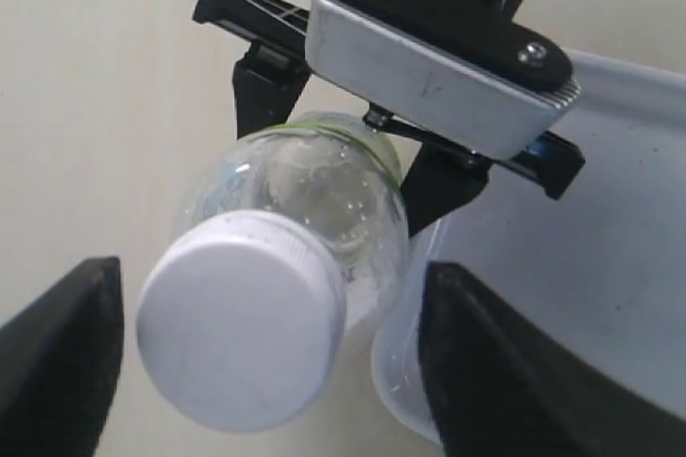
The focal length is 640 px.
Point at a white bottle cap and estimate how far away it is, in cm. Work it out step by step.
Location: (242, 312)
Edge pixels: (205, 424), (274, 215)
Size in the image = √((274 − 205)² + (424 − 215)²) = 220 px
Real size ≈ 3.7 cm
Depth = focal length × real size / size in the image = 640 × 3.7 / 220 = 10.8 cm
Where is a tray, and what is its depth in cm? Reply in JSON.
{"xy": [595, 263], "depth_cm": 29.6}
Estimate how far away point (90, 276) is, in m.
0.105
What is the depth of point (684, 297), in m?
0.280
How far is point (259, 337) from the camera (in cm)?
10.4
